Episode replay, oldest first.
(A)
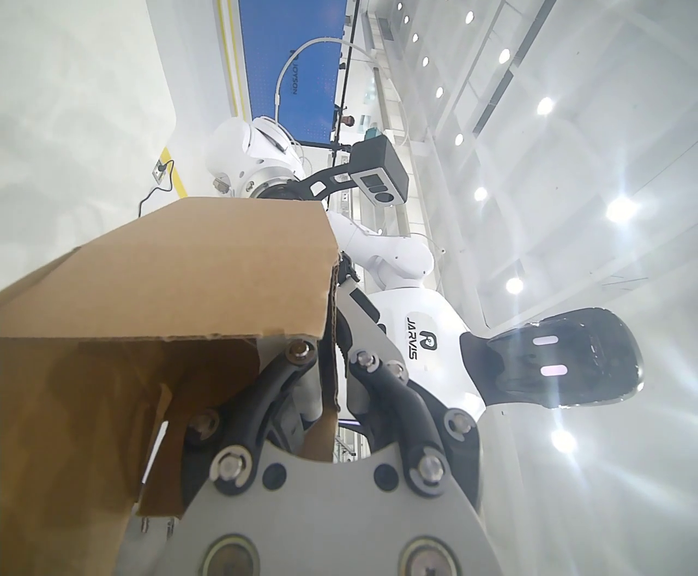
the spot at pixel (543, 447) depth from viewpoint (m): 3.6
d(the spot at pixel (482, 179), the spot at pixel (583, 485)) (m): 5.1
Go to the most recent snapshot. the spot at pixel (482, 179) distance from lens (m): 5.0
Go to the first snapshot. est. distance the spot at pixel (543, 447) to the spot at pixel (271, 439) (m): 5.1
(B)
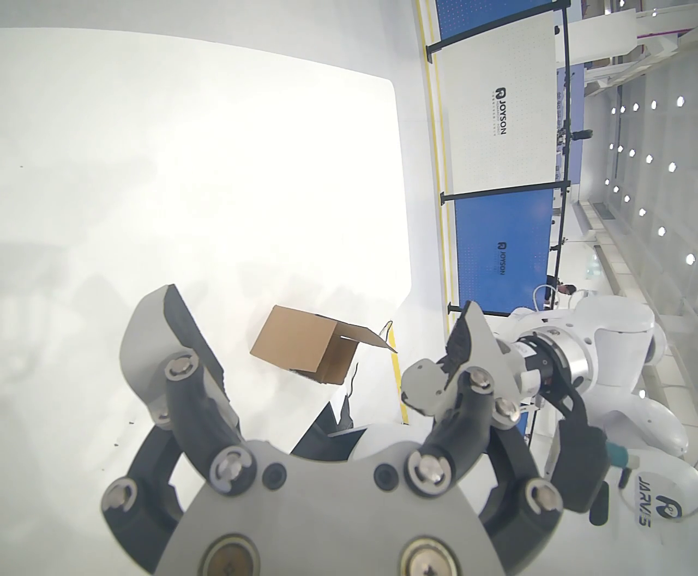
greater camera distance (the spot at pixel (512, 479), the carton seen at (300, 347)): carton seen at (300, 347)
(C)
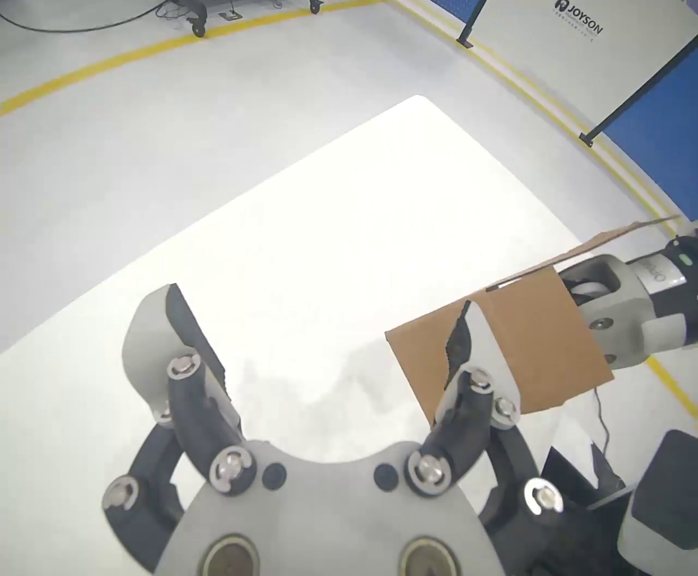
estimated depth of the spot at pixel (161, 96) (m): 1.2
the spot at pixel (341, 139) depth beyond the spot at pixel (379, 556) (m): 0.4
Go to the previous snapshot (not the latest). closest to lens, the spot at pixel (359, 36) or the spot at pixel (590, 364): spot at pixel (590, 364)
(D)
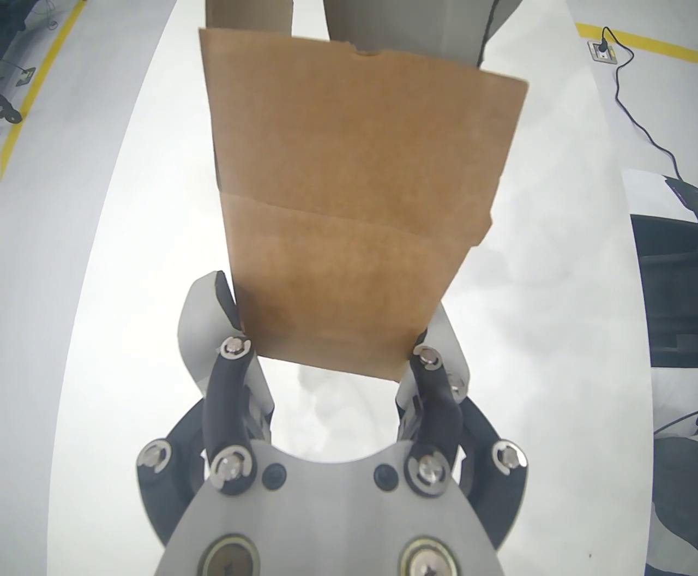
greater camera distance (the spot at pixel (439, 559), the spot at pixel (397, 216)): spot at pixel (397, 216)
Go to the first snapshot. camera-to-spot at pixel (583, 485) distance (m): 3.0
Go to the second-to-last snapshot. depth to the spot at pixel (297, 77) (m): 1.5
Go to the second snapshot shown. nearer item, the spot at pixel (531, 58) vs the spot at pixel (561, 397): spot at pixel (561, 397)
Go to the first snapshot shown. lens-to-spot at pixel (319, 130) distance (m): 3.0
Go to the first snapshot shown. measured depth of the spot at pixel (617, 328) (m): 0.4
